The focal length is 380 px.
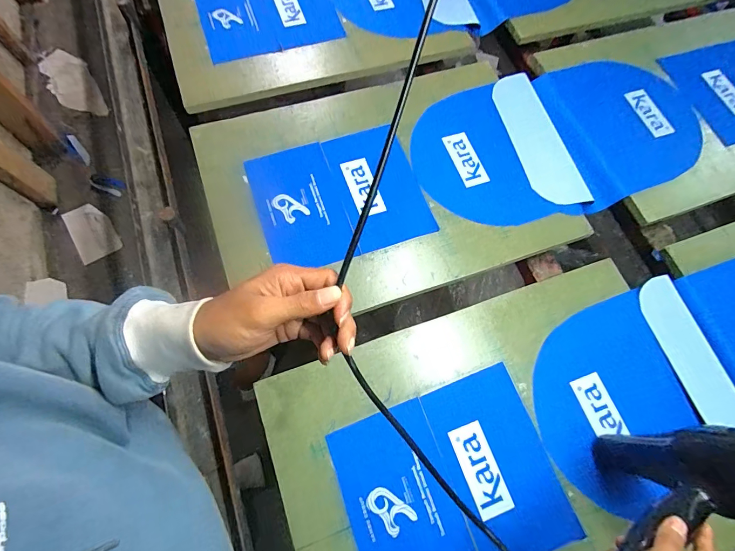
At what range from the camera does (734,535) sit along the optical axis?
53.7cm

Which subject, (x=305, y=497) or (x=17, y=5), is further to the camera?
(x=17, y=5)

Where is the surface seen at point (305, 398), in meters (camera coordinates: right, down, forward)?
(-0.092, 0.183, 0.560)

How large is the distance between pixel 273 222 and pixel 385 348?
29.7 centimetres

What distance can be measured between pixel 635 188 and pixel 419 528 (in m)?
0.719

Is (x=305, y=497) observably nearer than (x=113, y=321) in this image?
No

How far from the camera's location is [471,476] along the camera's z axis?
0.536 meters

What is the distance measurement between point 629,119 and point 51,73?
2.274 metres

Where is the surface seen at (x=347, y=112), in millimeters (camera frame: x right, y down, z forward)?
(-41, -326, 757)

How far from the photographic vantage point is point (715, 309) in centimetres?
64.7

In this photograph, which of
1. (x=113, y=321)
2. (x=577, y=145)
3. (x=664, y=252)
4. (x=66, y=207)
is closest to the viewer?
(x=113, y=321)

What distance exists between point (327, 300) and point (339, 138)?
0.531 m

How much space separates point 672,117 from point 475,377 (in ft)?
2.410

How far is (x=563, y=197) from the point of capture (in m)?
0.731

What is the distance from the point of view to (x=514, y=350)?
0.606 meters

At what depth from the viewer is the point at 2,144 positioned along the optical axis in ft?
4.218

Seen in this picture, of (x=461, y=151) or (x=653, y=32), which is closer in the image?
(x=461, y=151)

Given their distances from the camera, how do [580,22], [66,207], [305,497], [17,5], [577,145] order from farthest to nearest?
1. [17,5]
2. [66,207]
3. [580,22]
4. [577,145]
5. [305,497]

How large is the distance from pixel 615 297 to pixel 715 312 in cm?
16.9

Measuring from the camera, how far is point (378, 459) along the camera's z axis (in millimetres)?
539

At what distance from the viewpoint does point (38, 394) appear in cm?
26.4

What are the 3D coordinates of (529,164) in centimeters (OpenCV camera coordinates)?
(32.4, -22.3, 75.8)

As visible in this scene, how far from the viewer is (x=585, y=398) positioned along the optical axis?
588 millimetres
